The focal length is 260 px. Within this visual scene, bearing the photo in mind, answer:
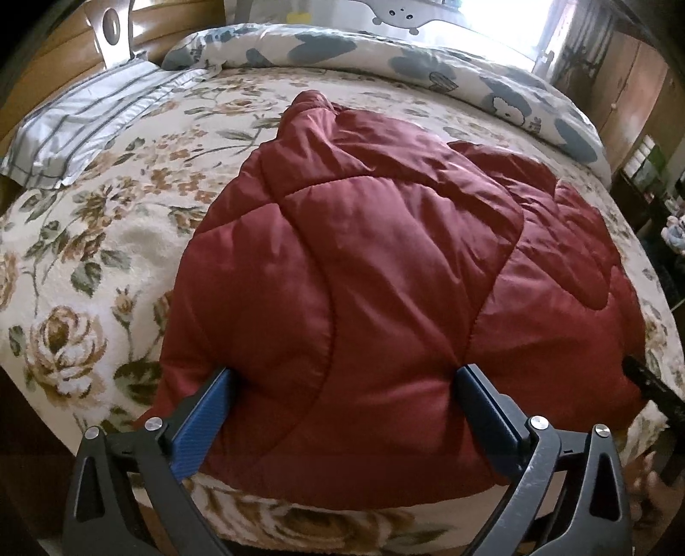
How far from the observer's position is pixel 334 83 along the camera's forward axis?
617 millimetres

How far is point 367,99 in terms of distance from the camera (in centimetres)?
55.3

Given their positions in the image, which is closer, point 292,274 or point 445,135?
point 292,274

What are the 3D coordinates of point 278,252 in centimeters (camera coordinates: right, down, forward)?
(-3.0, -1.6, 11.8)

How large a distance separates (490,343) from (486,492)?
0.158 metres

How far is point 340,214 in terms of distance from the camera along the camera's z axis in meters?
0.124

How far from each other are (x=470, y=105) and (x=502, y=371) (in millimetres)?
1026

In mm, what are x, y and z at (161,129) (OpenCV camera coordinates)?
(-388, -339, 394)

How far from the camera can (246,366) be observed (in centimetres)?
10.6

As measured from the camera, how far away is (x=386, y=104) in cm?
55.4

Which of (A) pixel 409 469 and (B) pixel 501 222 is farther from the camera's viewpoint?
(B) pixel 501 222

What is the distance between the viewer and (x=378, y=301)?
0.112 meters

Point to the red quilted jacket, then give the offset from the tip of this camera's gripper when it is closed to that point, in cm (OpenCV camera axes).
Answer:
(385, 278), offset (1.8, -3.9, -1.5)

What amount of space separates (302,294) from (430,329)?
0.057 metres

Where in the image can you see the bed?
(107, 240)

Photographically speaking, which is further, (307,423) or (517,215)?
(517,215)

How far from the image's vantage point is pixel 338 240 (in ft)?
0.393

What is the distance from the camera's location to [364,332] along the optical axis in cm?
10.7

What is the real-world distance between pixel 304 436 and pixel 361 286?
67 mm
